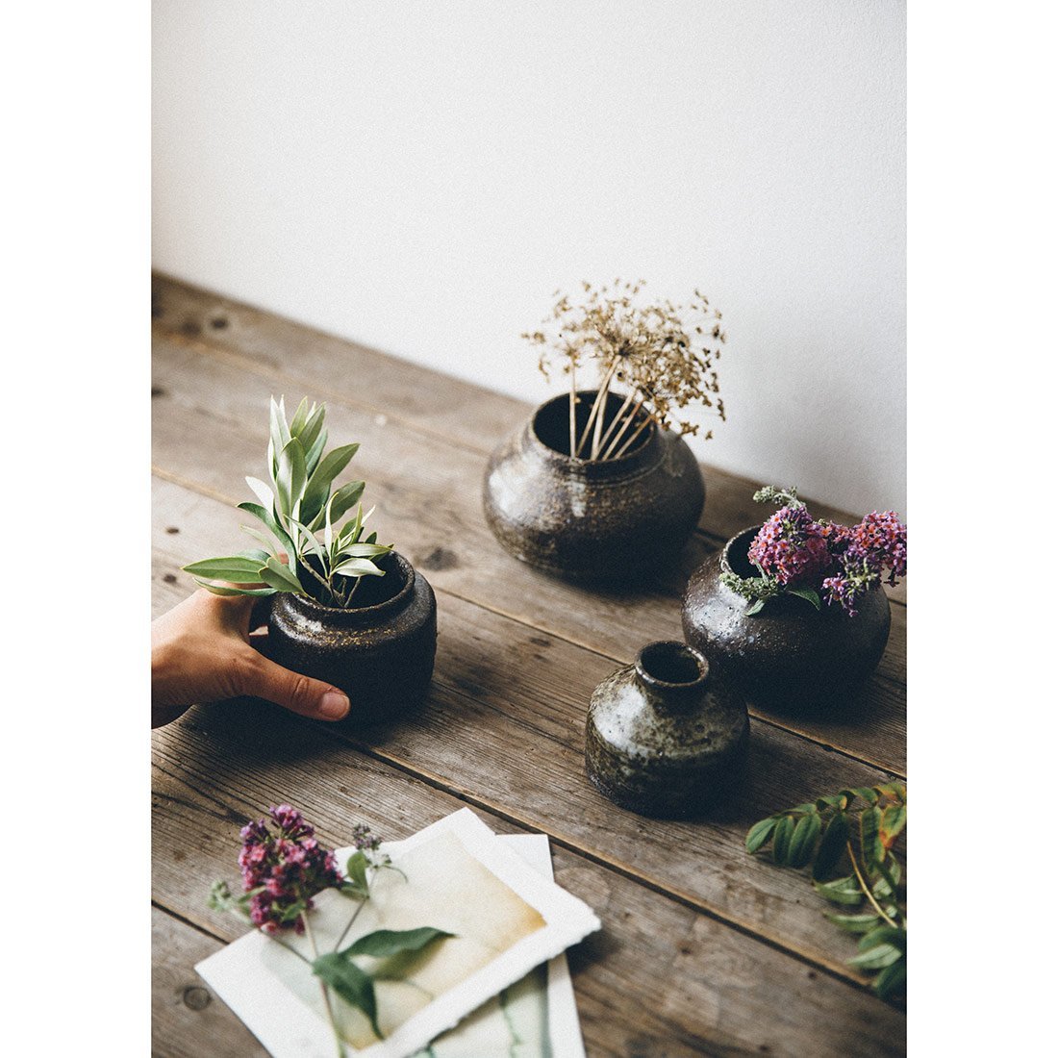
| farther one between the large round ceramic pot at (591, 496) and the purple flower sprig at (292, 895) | large round ceramic pot |
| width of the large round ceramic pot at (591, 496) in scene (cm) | 13.2 |
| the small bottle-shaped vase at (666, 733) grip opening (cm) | 8.5 |
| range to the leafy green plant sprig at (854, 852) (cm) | 96.2 |
